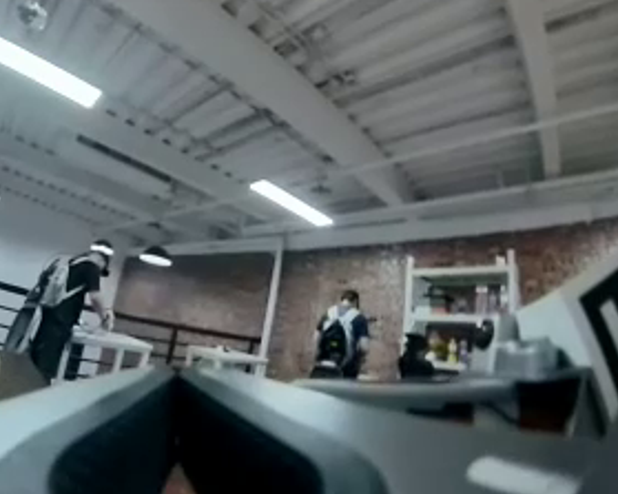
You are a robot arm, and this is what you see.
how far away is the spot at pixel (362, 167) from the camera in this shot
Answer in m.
The camera is 2.952 m from the spot at pixel (362, 167).

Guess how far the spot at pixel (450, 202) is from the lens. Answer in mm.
Close to 3519 mm.

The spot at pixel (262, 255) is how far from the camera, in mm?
Close to 5157 mm.

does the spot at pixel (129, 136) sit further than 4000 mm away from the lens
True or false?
False

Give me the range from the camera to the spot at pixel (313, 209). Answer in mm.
3470 mm.

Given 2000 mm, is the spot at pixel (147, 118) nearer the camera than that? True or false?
False

